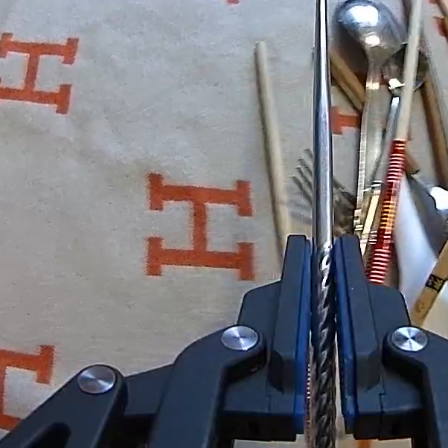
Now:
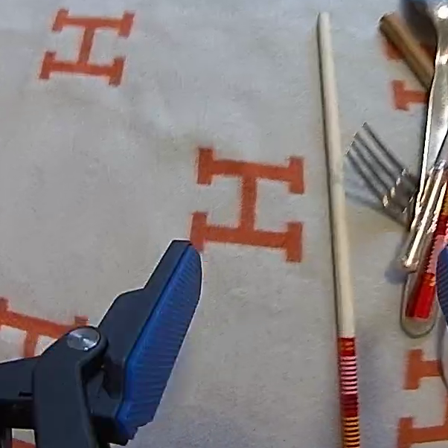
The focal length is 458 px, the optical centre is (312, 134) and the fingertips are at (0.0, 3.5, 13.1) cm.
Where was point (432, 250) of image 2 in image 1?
[372, 262]
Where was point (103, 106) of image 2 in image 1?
[53, 133]
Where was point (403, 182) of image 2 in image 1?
[341, 200]
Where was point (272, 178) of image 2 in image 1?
[221, 202]
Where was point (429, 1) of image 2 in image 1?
[360, 28]
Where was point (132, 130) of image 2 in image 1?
[83, 158]
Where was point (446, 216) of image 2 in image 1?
[384, 231]
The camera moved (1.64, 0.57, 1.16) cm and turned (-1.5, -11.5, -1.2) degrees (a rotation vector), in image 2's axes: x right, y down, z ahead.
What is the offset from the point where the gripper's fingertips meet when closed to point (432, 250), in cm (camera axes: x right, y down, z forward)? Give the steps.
Same point in image 1: (372, 262)
Lens distortion: small
With the camera's turn undone = (372, 262) rotated by (1.5, 11.5, 1.2) degrees = (466, 257)
Shift in x = 466 - 432 = 34 px
Pixels from centre = 466 - 312 = 154 px
Depth = (focal length * move right - pixels from centre * move ahead) / shift = (458 * 1.64 - 154 * 1.16) / 34 = (751.12 - 178.64) / 34 = 572.48 / 34 = 16.8 cm
Right of the camera ~ 4.6 cm
Down from the camera ~ 4.5 cm
From the fingertips = (right, down, depth) - fingertips = (4.6, 4.5, 16.8) - (0.0, 3.5, 13.1) = (4.6, 1.0, 3.7) cm
Would the fingertips close on that exact spot? no
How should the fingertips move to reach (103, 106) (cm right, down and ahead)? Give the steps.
Same point in image 1: (53, 133)
Lens distortion: too large to triangulate
Depth ~ 19.5 cm
Right of the camera ~ -9.6 cm
Down from the camera ~ -1.3 cm
From the fingertips = (right, down, depth) - fingertips = (-9.6, -1.3, 19.5) - (0.0, 3.5, 13.1) = (-9.6, -4.8, 6.4) cm
Would the fingertips close on that exact spot? no
